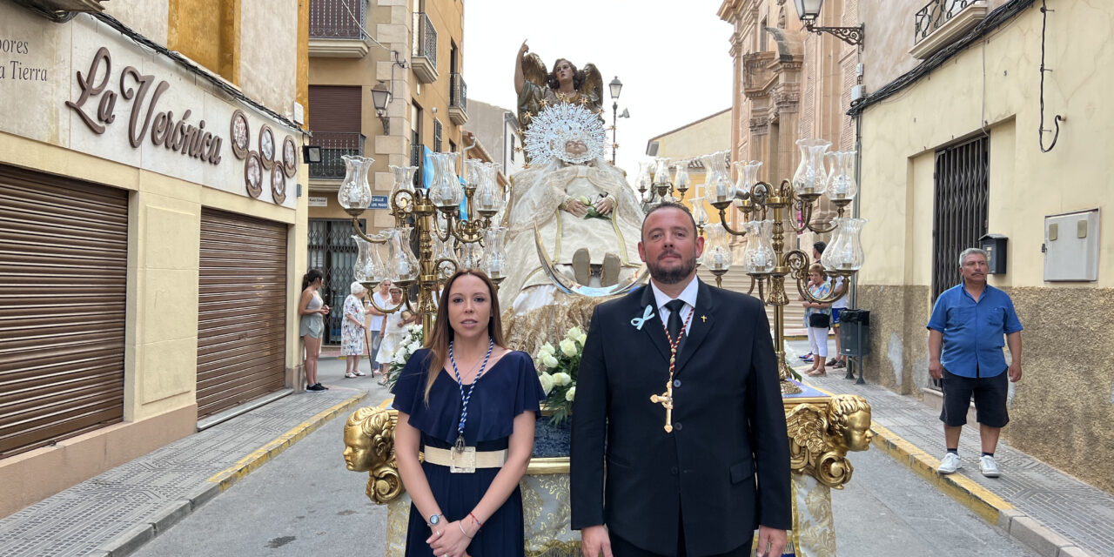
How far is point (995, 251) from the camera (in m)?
7.621
